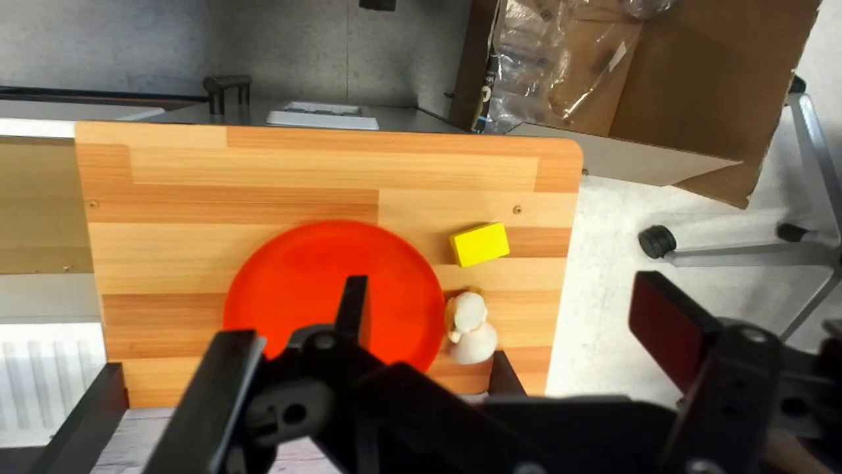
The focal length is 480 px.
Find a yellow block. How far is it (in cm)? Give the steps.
Position in the image: (481, 244)
Edges: (453, 252), (506, 236)
Apparent size = √((506 − 453)² + (252 − 236)²) = 55 px
Real size ≈ 4.8 cm
Distance = focal length × real size ÷ apparent size = 480 × 4.8 ÷ 55 = 41.9 cm
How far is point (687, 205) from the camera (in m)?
1.068
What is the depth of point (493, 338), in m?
0.433
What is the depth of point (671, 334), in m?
0.137
